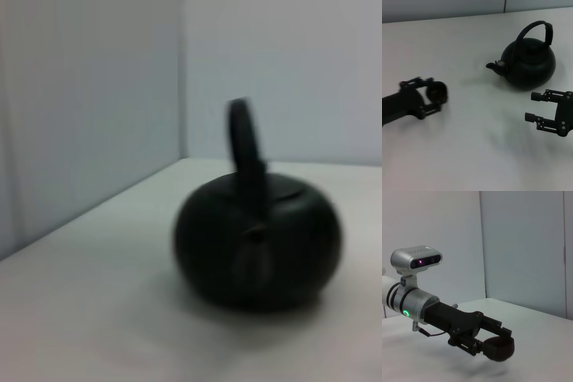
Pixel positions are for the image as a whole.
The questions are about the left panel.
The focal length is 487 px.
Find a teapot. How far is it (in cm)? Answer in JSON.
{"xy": [257, 250], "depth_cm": 30.2}
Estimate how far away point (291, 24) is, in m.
0.72
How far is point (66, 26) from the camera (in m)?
0.55
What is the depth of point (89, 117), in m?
0.60
